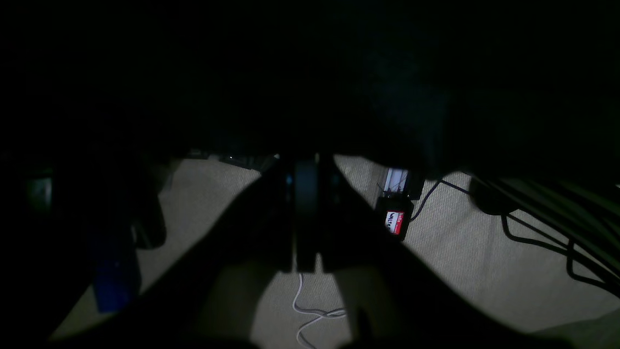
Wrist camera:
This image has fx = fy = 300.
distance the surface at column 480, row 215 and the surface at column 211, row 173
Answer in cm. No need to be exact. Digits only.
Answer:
88
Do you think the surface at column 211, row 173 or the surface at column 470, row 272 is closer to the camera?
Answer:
surface at column 211, row 173
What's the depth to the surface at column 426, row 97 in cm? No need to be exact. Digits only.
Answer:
8
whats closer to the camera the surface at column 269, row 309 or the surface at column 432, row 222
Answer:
surface at column 432, row 222
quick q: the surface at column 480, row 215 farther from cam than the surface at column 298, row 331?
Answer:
no
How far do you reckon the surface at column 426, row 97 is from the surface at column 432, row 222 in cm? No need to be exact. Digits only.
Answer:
101
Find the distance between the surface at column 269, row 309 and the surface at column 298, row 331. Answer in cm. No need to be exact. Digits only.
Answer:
17
